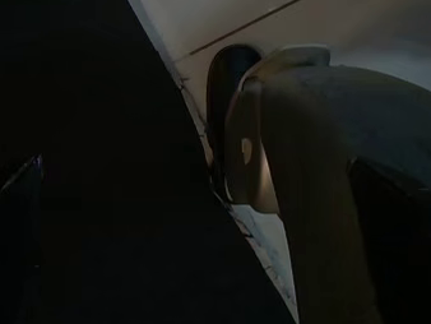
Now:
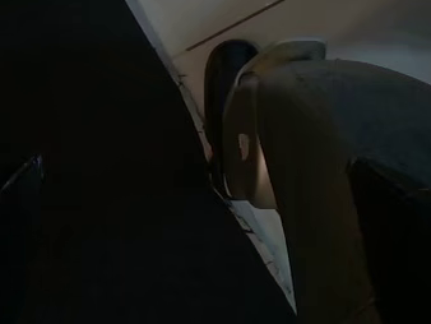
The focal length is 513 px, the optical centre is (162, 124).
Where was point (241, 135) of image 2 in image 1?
[244, 140]
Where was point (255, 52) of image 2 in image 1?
[259, 58]
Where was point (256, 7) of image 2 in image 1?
[260, 12]
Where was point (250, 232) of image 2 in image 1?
[250, 237]
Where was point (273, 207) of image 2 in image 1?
[275, 212]
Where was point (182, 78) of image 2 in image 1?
[185, 82]
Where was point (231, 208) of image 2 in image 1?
[231, 212]
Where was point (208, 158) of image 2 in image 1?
[209, 162]
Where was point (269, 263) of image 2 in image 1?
[268, 268]
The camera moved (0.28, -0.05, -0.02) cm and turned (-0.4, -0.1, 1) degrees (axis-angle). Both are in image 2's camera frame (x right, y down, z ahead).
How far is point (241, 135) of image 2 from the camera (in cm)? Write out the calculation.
Same point in image 1: (244, 140)
Lens distortion: small
Without the rotation = (244, 140) rotated by (0.4, 0.1, -1) degrees = (245, 135)
Shift in x = 245 - 241 = 4 px, too small to triangulate
Depth ≈ 30.1 cm
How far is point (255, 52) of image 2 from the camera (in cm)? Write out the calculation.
Same point in image 1: (259, 58)
Lens distortion: small
Without the rotation = (259, 58) rotated by (0.4, 0.1, -1) degrees = (259, 53)
Shift in x = 259 - 255 = 4 px, too small to triangulate
Depth ≈ 57.4 cm
